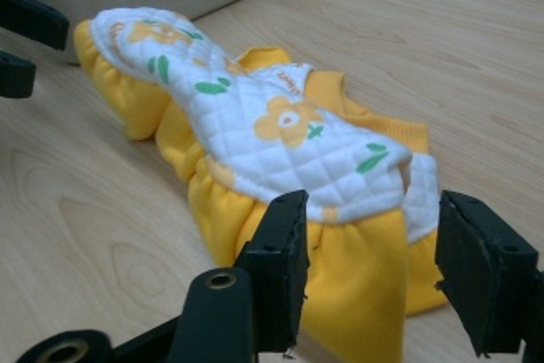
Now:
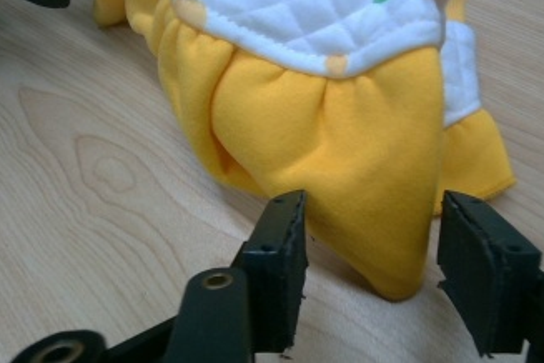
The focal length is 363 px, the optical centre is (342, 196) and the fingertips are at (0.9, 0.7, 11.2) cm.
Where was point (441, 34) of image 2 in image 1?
[404, 193]
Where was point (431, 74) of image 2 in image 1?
[397, 230]
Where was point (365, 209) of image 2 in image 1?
[354, 327]
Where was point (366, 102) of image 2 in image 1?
[353, 244]
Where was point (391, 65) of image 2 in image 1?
[369, 221]
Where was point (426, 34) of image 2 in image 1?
[393, 201]
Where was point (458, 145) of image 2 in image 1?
[425, 257]
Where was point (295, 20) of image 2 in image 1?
[299, 181]
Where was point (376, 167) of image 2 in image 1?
[361, 295]
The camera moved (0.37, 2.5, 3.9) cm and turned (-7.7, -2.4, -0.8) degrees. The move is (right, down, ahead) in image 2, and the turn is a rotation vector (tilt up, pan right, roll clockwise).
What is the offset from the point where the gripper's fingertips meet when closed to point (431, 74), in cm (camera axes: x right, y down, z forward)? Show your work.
In image 1: (397, 230)
Lens distortion: small
Without the rotation = (397, 230) rotated by (7.7, 2.4, 0.8) degrees = (412, 182)
Disparity in y = 182 − 74 = 108 px
Pixels from centre = 182 − 196 = -14 px
Depth = (focal length × move down − pixels from centre × move ahead) / disparity = (363 × 2.5 − (-14) × 3.9) / 108 = (907.5 − (-54.6)) / 108 = 962.1 / 108 = 8.9 cm
Right of the camera = (x − centre x) × depth / focal length = (431 − 342) × 8.9 / 363 = 2.2 cm
Down from the camera = (y − centre y) × depth / focal length = (74 − 196) × 8.9 / 363 = -3.0 cm
From the fingertips = (right, down, depth) − fingertips = (2.2, -3.0, 8.9) − (0.9, 0.7, 11.2) = (1.3, -3.7, -2.3) cm
Would the fingertips close on that exact spot? no
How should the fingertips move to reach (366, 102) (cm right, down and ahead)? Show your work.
In image 1: (353, 244)
Lens distortion: small
Without the rotation = (353, 244) rotated by (7.7, 2.4, 0.8) degrees = (368, 195)
Disparity in y = 195 − 102 = 93 px
Pixels from centre = 195 − 196 = -1 px
Depth = (focal length × move down − pixels from centre × move ahead) / disparity = (363 × 2.5 − (-1) × 3.9) / 93 = (907.5 − (-3.9)) / 93 = 911.4 / 93 = 9.8 cm
Right of the camera = (x − centre x) × depth / focal length = (366 − 342) × 9.8 / 363 = 0.6 cm
Down from the camera = (y − centre y) × depth / focal length = (102 − 196) × 9.8 / 363 = -2.5 cm
From the fingertips = (right, down, depth) − fingertips = (0.6, -2.5, 9.8) − (0.9, 0.7, 11.2) = (-0.3, -3.2, -1.4) cm
Would the fingertips close on that exact spot? no
